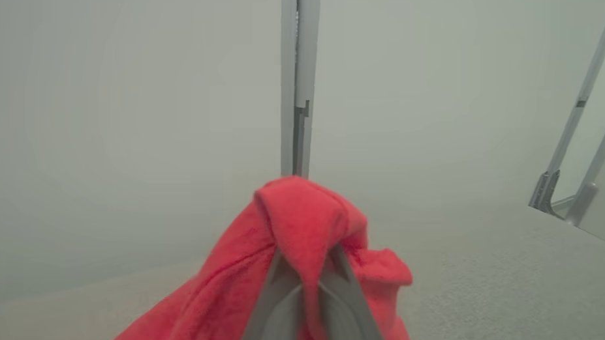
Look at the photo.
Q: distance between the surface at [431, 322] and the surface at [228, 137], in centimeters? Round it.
48
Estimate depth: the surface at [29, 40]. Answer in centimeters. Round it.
47
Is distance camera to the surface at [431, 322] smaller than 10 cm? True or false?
false
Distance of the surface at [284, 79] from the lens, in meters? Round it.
0.65
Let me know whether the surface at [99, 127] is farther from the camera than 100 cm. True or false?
false
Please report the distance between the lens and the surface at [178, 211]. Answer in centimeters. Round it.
64
